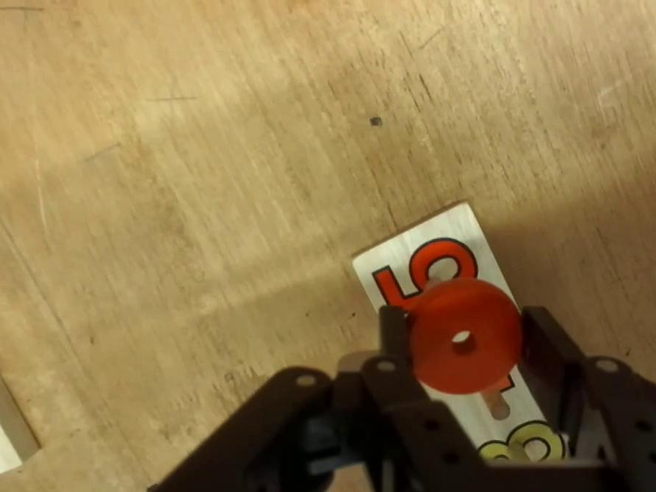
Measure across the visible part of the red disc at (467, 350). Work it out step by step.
Physical span ~ 3.5 cm
Opposite edges: (457, 278), (473, 392)
Span in the image = sqrt((473 - 457)**2 + (392 - 278)**2) = 115 px
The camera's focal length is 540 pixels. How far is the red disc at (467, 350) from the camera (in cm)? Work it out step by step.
Distance = focal length * physical span / span in the image = 540 * 3.5 / 115 = 16.4 cm
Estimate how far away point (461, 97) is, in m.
0.219
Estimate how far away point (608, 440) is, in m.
0.094
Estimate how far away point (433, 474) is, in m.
0.084
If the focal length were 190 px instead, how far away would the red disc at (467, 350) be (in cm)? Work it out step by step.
Distance = focal length * physical span / span in the image = 190 * 3.5 / 115 = 5.8 cm
